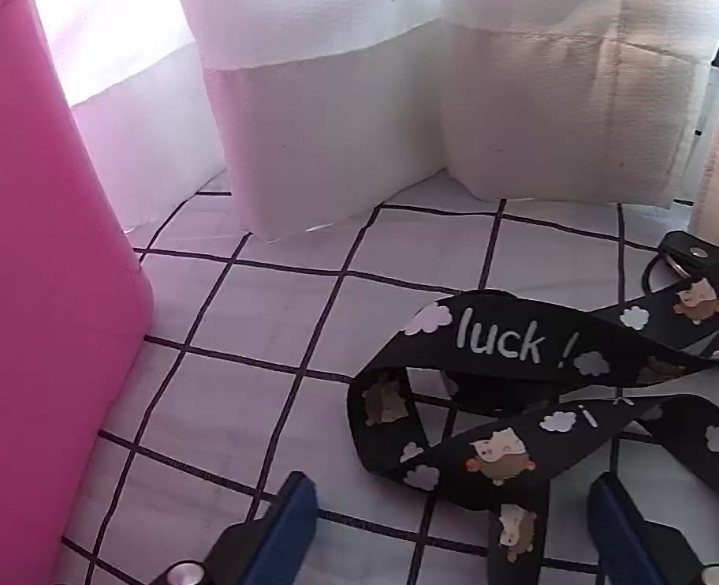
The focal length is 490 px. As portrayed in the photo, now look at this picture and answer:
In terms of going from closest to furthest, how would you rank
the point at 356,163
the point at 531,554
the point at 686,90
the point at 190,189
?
1. the point at 531,554
2. the point at 686,90
3. the point at 356,163
4. the point at 190,189

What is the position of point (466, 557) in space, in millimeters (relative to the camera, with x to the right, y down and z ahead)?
(25, 65, 105)

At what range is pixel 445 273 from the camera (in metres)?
0.16

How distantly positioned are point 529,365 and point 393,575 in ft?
0.21

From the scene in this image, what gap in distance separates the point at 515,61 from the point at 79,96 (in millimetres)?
166

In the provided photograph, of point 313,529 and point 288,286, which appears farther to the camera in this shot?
point 288,286

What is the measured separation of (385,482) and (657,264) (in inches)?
4.74

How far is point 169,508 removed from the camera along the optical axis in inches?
4.95

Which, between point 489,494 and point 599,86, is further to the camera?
point 599,86

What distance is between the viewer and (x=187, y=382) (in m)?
0.15

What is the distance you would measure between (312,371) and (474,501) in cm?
6.5

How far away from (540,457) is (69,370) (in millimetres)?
133

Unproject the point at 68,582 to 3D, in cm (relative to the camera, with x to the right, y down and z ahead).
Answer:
(-9.8, 8.4, 11.4)

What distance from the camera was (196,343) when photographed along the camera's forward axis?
0.16m

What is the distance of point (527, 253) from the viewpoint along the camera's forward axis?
0.16 m

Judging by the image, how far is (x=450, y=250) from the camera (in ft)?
0.56

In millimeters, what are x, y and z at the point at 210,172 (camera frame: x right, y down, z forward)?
(-74, -59, 225)

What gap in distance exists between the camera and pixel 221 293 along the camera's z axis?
0.17 metres

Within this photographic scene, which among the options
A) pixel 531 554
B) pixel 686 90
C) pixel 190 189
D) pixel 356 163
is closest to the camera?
pixel 531 554

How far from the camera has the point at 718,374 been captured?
0.395 feet

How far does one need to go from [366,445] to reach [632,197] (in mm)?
137

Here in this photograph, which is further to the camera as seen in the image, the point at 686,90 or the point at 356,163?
the point at 356,163

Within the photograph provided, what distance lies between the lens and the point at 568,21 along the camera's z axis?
12.3cm
